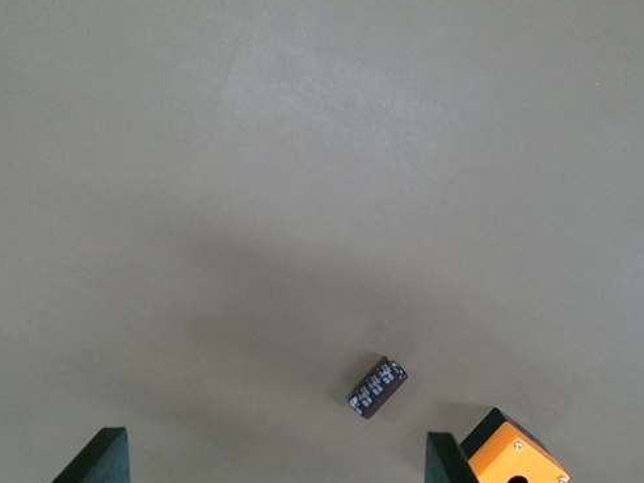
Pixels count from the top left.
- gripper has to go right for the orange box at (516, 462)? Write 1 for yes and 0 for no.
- 1
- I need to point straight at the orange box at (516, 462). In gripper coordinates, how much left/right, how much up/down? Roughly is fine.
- 0.21 m right, 0.17 m down.
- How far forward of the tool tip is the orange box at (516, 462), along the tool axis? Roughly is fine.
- Approx. 0.30 m.
